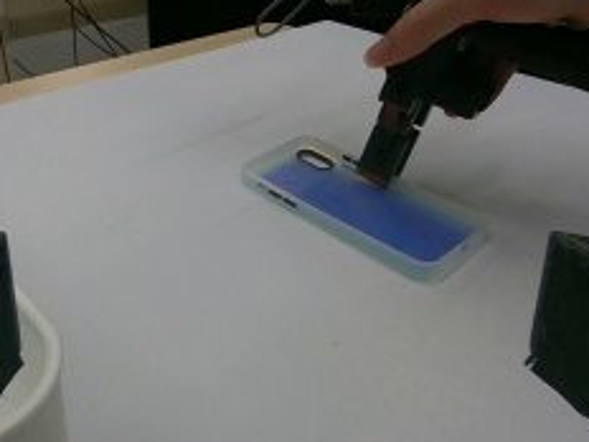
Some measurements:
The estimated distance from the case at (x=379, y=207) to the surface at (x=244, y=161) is 0.105 meters.
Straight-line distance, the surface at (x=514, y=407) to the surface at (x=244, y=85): 0.381 meters.
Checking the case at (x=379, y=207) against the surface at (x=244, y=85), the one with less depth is the case at (x=379, y=207).
